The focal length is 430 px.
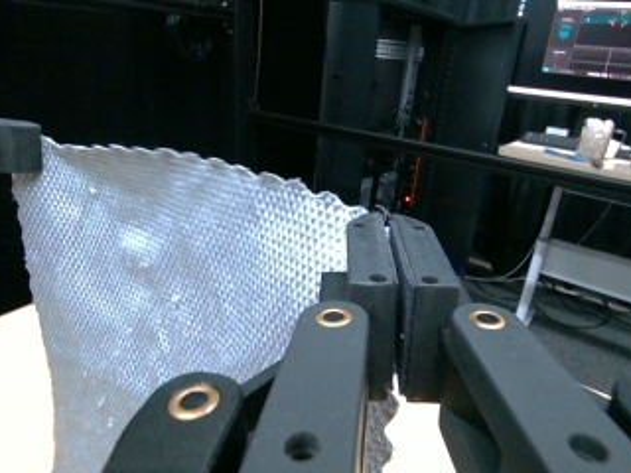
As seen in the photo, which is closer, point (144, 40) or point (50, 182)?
point (50, 182)

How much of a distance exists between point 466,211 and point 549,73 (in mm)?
540

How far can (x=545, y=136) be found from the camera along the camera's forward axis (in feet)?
4.298

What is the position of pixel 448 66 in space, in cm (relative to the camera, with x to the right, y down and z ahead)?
(59.2, -75.6, 185.1)

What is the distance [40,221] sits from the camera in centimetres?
22.0

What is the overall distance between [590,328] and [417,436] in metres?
1.626

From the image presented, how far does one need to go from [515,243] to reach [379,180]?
0.692 m

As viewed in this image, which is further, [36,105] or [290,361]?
[36,105]

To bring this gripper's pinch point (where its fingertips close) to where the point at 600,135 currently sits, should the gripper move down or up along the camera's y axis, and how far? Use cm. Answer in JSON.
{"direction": "up", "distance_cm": 26.6}

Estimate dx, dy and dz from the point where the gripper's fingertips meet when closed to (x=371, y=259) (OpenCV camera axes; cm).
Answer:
(-0.7, -0.2, -2.5)

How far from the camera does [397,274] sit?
0.087m

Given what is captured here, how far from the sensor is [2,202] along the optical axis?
1.136 meters

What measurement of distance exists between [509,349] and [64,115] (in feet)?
4.505

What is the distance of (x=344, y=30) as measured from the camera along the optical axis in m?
1.453

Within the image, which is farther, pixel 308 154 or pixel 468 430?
pixel 308 154

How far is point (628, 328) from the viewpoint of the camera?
5.397 feet

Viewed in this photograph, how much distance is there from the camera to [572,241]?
1.693 meters

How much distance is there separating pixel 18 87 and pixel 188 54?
466 millimetres

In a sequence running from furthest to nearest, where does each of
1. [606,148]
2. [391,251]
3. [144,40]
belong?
1. [144,40]
2. [606,148]
3. [391,251]

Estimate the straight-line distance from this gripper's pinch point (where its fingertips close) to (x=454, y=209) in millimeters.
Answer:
1696

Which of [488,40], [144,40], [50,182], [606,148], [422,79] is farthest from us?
[422,79]

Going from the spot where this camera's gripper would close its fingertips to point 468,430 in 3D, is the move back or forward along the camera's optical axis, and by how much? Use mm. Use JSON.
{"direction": "back", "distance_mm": 43}

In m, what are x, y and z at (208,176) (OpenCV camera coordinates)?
(-0.042, -0.024, 0.173)

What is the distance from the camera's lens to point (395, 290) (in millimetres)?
79

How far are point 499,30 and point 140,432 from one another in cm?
167.0

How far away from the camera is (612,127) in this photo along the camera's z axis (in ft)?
3.367

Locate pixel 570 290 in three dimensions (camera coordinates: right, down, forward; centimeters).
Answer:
(115.7, 24.6, 184.5)
